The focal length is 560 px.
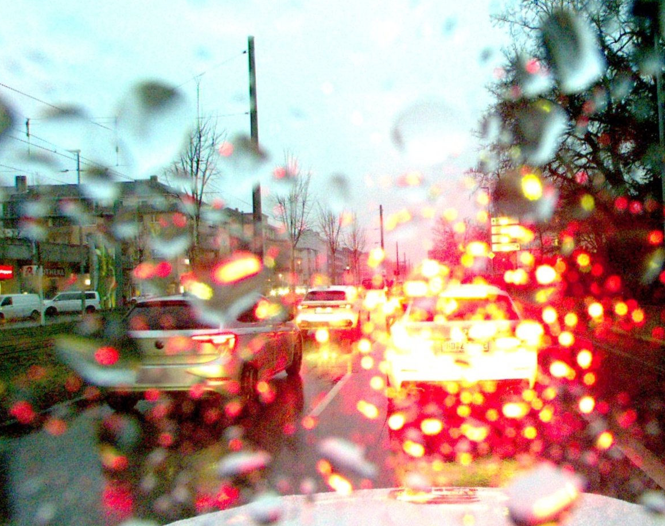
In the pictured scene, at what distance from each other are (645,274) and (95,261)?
53.6 meters

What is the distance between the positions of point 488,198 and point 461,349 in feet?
99.7

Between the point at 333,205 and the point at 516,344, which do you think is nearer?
the point at 516,344

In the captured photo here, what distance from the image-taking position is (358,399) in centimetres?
613

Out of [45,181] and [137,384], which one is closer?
[137,384]

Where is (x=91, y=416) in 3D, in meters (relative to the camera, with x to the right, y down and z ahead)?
(-2.59, 1.68, 6.66)

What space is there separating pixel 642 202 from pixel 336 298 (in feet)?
28.4

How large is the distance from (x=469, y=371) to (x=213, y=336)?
2.94 m

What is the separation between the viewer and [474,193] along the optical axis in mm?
34846

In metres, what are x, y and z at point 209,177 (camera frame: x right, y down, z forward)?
(-3.04, -2.18, 15.23)

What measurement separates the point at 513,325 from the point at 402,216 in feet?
5.72

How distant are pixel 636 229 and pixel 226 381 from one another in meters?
12.8

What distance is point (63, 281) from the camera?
63644 mm

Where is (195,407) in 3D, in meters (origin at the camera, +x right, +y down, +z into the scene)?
(-1.46, 1.59, 6.51)

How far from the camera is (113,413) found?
6.49 metres

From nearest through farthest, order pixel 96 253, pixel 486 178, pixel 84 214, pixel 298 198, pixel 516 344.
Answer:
pixel 516 344 → pixel 298 198 → pixel 486 178 → pixel 84 214 → pixel 96 253

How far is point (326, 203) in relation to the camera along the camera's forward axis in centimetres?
3530

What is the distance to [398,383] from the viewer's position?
20.2 ft

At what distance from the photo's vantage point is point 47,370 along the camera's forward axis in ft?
35.0

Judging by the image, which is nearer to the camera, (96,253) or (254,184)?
(254,184)

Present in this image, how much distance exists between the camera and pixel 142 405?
21.7ft

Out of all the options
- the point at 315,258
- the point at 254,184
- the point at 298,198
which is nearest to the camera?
the point at 315,258

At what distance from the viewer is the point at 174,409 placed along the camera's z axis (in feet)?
21.4
